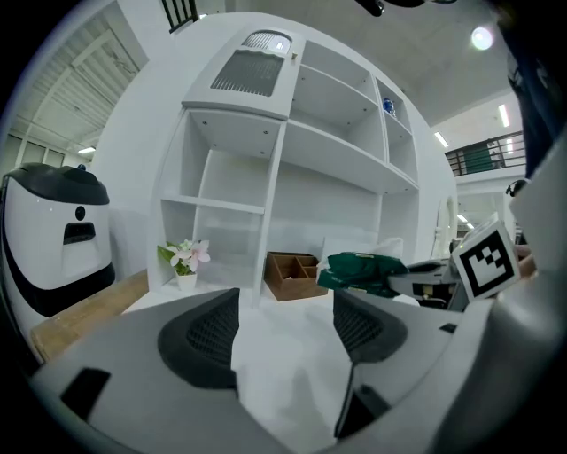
How far is the pack seen at (361, 271) from where the picture was taken? A rough figure will do. -> Approximately 22 cm.
Where along the depth axis is the spot at pixel (233, 234), counting from the camera? A rough figure will do. -> It's 58 cm away.
camera distance: the spot at pixel (300, 176) less than the spot at pixel (190, 252)? -> No.
